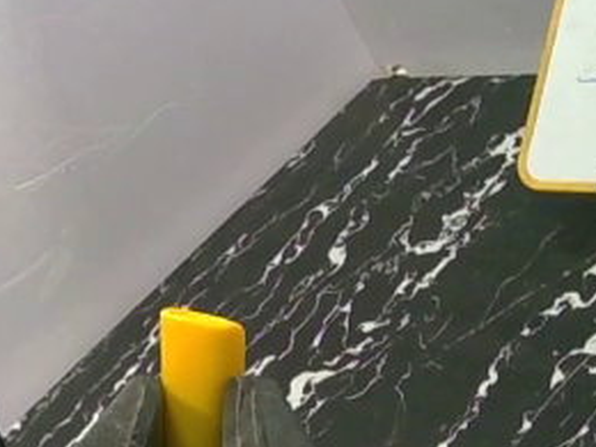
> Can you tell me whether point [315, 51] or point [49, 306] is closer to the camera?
point [49, 306]
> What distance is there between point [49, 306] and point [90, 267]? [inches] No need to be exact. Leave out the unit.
2
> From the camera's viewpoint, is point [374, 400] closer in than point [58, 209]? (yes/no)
Yes
